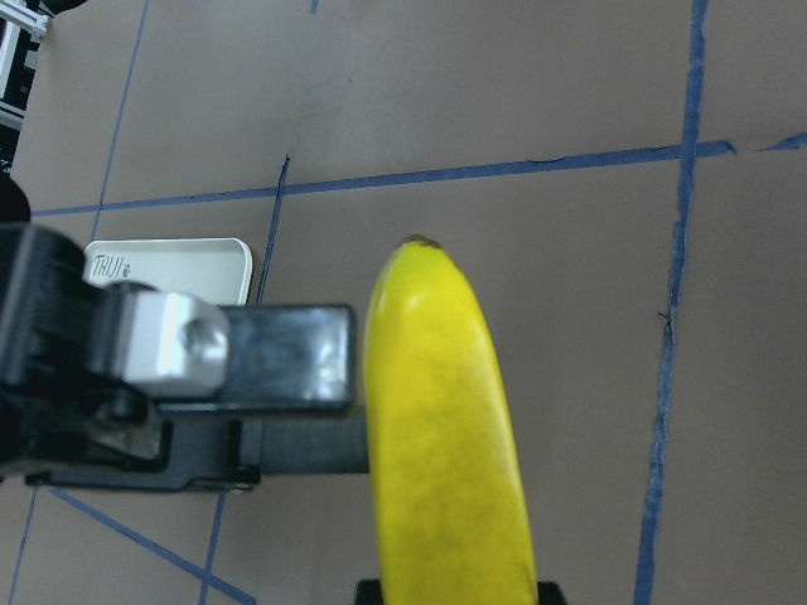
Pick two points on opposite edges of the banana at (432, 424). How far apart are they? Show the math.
Real size ≈ 3.3 cm
Edge pixels: (369, 430), (508, 417)
Size in the image = √((508 − 369)² + (430 − 417)²) = 140 px
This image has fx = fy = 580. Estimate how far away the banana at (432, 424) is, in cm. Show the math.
Depth = focal length × real size ÷ size in the image = 580 × 3.3 ÷ 140 = 13.7 cm
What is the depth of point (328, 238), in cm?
56.5
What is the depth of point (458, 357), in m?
0.139
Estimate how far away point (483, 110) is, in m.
0.485
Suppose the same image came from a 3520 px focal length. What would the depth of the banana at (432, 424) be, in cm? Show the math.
Depth = focal length × real size ÷ size in the image = 3520 × 3.3 ÷ 140 = 83.0 cm
